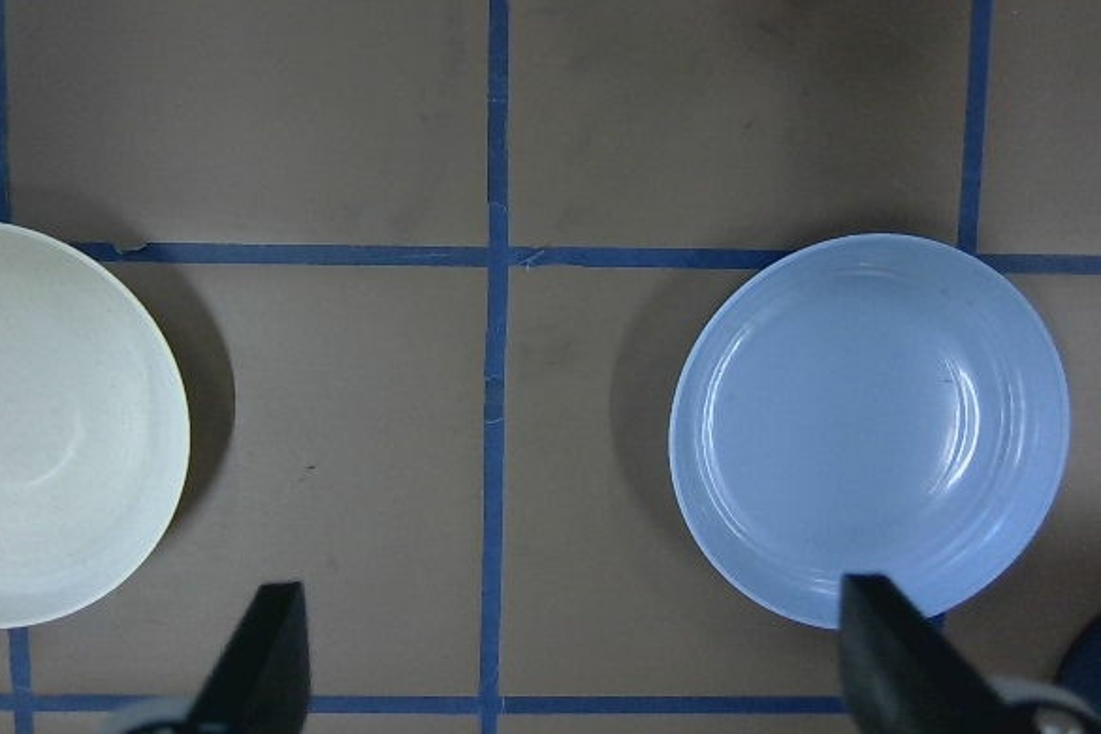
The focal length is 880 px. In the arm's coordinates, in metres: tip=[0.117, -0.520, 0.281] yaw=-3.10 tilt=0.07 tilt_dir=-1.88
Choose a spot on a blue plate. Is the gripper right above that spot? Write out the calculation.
Blue plate: pixel (866, 424)
Where the gripper would land: (514, 370)
Offset right in the picture ≈ 0.182 m
Offset up in the picture ≈ -0.034 m
Picture right, in the arm's axes = (cos(yaw), sin(yaw)) = (cos(-3.10), sin(-3.10)) = (-0.999, -0.042)
Picture up, in the arm's axes = (-sin(yaw), cos(yaw)) = (0.042, -0.999)
Move = offset right × picture right + offset up × picture up = 0.182 × (-0.999, -0.042) + (-0.034) × (0.042, -0.999) = (-0.183, 0.026) m
Target = tip + move = (0.117, -0.520) + (-0.183, 0.026) = (-0.066, -0.494) m
Distance to move = √((-0.183)² + 0.026²) = 0.185 m
Lined up (within 0.02 m)? 0.185 ≥ 0.02, so no
